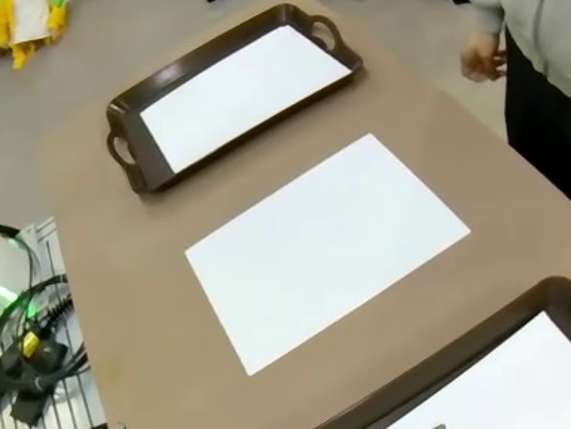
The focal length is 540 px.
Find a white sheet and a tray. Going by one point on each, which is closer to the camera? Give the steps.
White sheet: pixel (354, 224), depth: about 63.6 cm
Tray: pixel (133, 148), depth: about 84.8 cm
Depths: 63.6 < 84.8
Answer: white sheet
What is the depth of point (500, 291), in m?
0.53
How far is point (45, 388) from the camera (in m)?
0.81
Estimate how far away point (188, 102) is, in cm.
85.9
